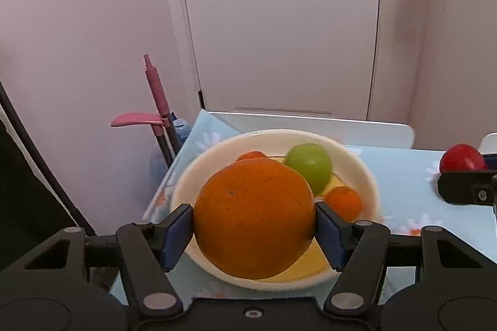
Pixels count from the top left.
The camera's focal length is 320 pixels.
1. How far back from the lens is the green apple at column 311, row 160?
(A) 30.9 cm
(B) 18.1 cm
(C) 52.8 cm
(A) 30.9 cm
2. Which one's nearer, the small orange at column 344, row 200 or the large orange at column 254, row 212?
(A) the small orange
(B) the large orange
(B) the large orange
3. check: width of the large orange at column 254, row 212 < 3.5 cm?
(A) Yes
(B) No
(B) No
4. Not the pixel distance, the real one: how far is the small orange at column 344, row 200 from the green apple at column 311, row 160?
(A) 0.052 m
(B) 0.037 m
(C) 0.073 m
(A) 0.052 m
